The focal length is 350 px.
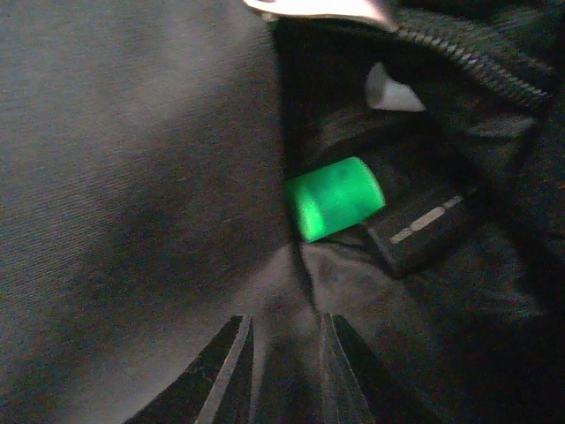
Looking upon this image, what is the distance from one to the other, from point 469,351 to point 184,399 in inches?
5.35

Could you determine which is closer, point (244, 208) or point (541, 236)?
point (541, 236)

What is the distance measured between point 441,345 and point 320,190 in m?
0.086

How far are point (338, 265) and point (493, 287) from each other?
7.0cm

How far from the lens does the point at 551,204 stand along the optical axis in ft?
0.251

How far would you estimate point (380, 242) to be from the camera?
143mm

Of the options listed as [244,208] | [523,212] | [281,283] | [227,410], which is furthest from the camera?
[281,283]

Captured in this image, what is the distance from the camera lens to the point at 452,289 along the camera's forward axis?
15.7cm

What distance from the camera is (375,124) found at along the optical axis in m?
0.156

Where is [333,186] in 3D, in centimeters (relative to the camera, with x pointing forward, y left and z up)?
(14.2, -2.0, 1.0)

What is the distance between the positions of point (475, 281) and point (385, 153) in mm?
71

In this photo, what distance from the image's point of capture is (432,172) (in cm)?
15.3

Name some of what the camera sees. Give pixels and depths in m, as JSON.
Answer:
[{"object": "green cylinder", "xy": [335, 198], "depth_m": 0.141}, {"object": "open zipped pocket", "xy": [459, 40], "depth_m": 0.068}]

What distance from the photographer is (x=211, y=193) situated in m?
0.112

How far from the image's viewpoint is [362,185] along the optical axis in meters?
0.145

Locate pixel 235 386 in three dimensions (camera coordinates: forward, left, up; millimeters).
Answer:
(69, 10, -35)

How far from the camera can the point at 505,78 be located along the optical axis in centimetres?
7.0

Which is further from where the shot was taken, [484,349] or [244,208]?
[484,349]
